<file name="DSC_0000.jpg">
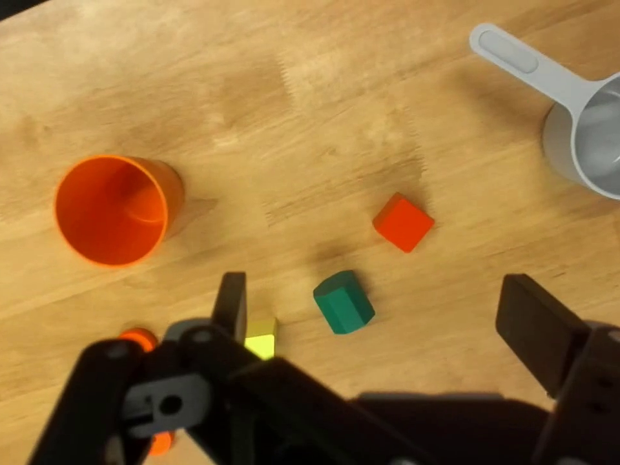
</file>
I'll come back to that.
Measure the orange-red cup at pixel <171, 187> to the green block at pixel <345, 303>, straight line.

0.158 m

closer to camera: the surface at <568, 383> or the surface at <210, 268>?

the surface at <568, 383>

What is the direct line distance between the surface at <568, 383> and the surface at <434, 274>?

0.315 m

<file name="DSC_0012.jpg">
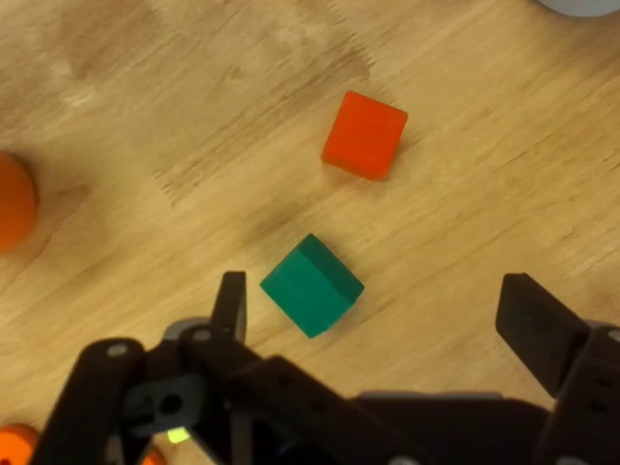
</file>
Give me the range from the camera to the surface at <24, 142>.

0.253 m

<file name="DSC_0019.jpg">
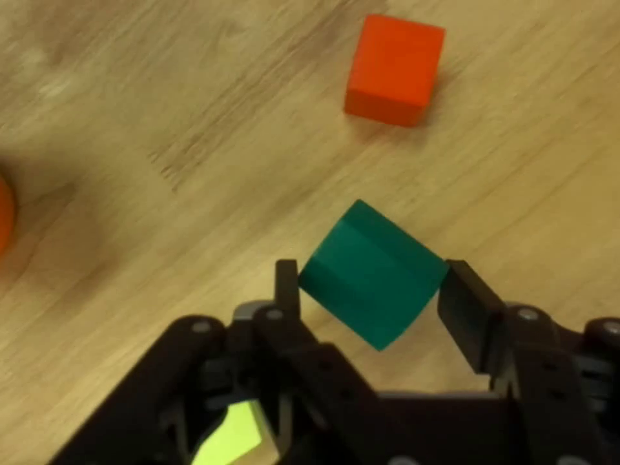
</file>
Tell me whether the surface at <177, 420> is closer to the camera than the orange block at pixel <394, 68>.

yep

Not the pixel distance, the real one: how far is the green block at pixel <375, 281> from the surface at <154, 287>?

0.106 m

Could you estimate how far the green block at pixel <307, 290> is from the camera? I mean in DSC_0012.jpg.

0.223 m

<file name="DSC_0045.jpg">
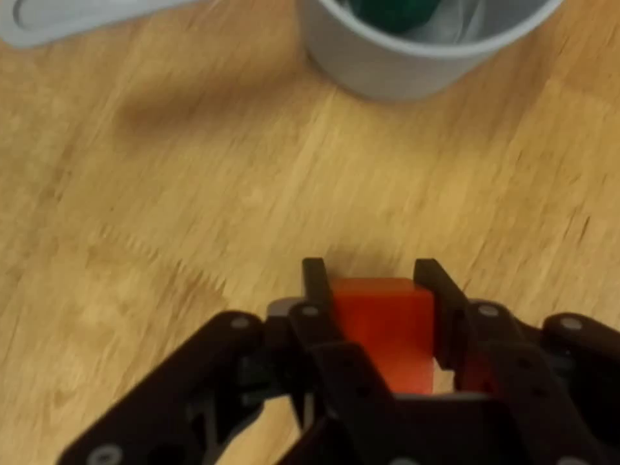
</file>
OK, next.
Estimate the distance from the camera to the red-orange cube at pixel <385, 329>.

0.144 m

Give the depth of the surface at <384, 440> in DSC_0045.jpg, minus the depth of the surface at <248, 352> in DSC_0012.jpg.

-0.033 m

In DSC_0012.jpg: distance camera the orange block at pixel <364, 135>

0.232 m

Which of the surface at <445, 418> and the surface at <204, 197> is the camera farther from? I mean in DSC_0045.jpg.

the surface at <204, 197>

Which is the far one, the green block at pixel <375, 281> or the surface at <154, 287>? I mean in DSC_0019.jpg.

the surface at <154, 287>

